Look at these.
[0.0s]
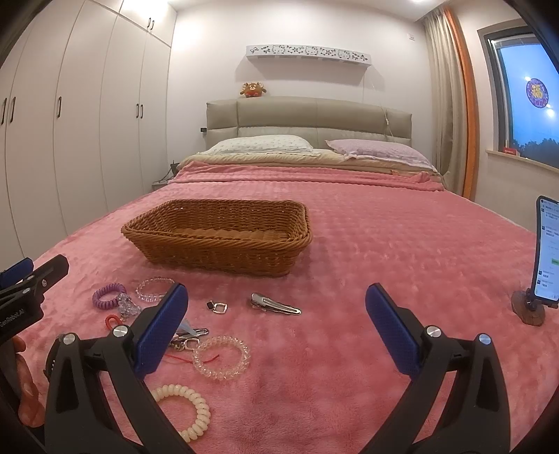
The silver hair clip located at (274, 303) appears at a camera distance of 22.8 cm.
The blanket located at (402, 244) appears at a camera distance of 36.8 cm.
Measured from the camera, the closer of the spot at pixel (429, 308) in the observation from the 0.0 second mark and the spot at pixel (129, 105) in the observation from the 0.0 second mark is the spot at pixel (429, 308) in the observation from the 0.0 second mark.
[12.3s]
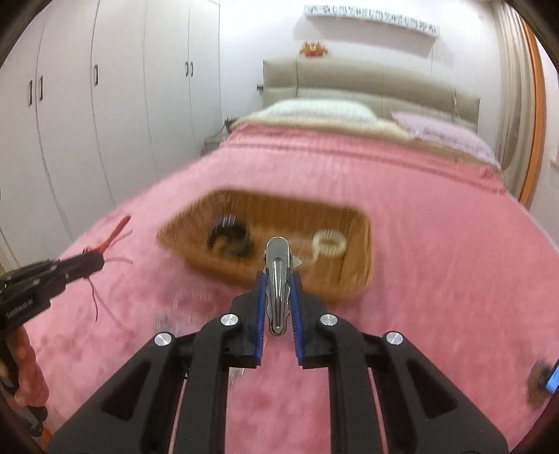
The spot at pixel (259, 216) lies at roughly 38.4 cm from the camera.
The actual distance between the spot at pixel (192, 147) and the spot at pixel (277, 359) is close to 179.4 cm.
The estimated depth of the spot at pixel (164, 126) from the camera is 125.7 cm.
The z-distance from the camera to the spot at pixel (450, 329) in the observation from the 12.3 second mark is 19.4 cm.
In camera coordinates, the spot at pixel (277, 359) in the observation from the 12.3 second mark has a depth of 19.5 cm.
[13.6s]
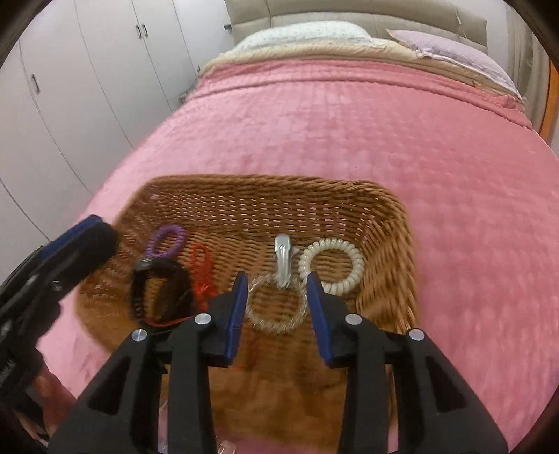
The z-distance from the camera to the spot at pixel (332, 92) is 49.4 cm.
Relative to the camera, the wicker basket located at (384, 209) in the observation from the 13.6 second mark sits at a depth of 15.3 cm.
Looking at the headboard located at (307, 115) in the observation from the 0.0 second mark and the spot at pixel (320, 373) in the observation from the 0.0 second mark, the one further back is the headboard located at (307, 115) in the observation from the 0.0 second mark.
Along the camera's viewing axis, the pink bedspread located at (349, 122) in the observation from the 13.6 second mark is 36.1 cm out.
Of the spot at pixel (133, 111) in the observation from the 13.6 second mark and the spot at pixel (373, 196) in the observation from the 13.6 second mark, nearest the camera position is the spot at pixel (373, 196) in the observation from the 13.6 second mark.
